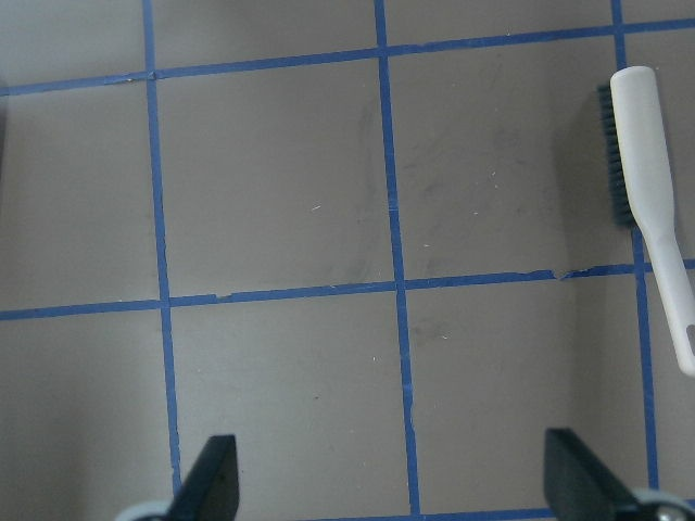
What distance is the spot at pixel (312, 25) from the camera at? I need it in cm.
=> Roughly 51.7 centimetres.
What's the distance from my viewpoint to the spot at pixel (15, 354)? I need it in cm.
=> That's 53.7 centimetres.
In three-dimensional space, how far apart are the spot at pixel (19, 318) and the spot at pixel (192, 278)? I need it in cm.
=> It's about 19.5 centimetres.
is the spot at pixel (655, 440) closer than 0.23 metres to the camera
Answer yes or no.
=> No
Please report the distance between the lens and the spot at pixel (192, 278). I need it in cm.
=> 52.6 centimetres.
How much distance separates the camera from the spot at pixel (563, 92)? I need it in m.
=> It's roughly 0.503 metres from the lens.
